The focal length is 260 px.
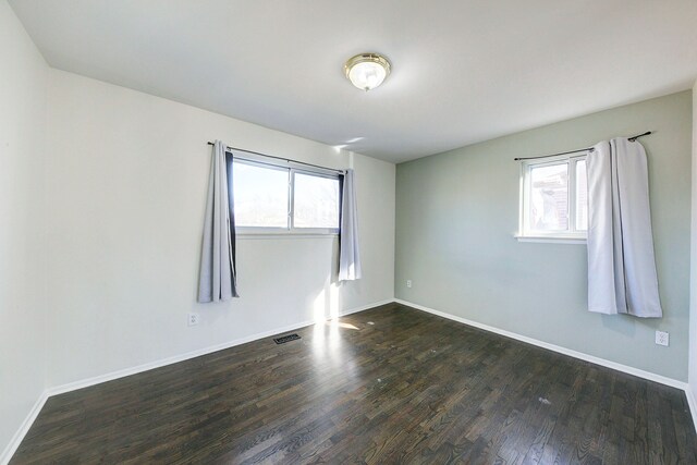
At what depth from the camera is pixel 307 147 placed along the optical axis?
10.6ft

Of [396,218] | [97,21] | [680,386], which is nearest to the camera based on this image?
[97,21]

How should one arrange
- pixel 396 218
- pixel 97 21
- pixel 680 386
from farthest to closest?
pixel 396 218, pixel 680 386, pixel 97 21

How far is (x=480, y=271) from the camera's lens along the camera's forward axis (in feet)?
10.8

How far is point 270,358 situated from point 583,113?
3.77 m

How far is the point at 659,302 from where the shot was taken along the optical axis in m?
2.09

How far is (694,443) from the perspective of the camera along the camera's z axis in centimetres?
149

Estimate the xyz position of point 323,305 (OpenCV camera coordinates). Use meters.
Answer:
(-0.33, 0.98, 3.46)

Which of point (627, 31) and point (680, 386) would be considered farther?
point (680, 386)

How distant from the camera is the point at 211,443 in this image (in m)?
1.47

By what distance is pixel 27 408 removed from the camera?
62.4 inches

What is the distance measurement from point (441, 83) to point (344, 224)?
204 cm

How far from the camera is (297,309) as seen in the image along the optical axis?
3.19 m

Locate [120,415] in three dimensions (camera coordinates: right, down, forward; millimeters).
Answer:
(-1493, 1197, 1680)

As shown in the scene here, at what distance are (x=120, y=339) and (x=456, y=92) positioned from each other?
3.40 meters

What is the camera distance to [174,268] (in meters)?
2.34

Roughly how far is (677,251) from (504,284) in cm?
135

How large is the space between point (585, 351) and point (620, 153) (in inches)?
72.6

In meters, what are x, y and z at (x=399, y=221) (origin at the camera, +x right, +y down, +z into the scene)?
(0.85, -0.18, 4.32)

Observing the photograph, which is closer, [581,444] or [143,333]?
[581,444]

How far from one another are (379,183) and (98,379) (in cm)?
378

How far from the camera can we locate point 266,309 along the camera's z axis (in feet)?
9.61
